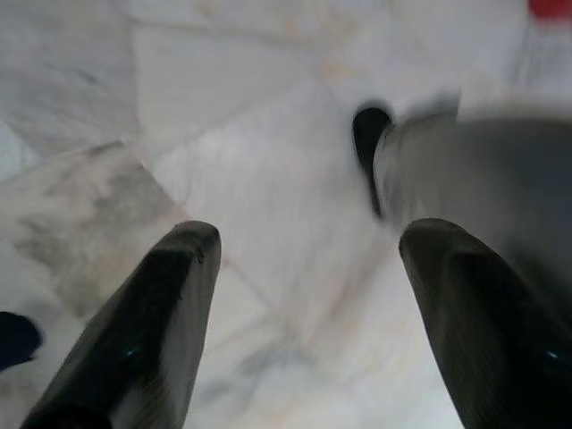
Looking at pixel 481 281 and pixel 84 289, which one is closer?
pixel 481 281

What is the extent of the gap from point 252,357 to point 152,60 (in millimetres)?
525

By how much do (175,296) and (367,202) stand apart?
54.4 centimetres

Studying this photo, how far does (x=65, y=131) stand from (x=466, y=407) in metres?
0.706

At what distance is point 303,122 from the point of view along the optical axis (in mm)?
575

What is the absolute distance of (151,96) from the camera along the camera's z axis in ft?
1.925

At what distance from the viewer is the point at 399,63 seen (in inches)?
21.93

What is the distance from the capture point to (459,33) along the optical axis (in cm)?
55.0

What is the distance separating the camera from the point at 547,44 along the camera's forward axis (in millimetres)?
548

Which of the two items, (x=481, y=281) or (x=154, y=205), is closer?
(x=481, y=281)

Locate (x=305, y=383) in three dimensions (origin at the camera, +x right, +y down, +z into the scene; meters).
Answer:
(0.026, 0.292, 0.632)

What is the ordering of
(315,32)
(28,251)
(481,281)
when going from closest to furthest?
(481,281) → (315,32) → (28,251)

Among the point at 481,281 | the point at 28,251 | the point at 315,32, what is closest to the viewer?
the point at 481,281

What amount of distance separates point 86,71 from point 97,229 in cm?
26.4

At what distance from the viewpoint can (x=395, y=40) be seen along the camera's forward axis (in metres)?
0.554

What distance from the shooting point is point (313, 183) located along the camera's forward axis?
0.587 m

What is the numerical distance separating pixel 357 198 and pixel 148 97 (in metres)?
0.379

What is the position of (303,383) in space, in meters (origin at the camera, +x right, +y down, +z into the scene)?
(0.023, 0.292, 0.632)

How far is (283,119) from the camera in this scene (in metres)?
0.576

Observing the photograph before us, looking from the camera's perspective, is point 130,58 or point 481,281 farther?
point 130,58

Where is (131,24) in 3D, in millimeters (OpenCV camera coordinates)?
(-254, -309, 574)

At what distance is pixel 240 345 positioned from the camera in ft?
2.075

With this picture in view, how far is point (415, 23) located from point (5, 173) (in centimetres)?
73.4
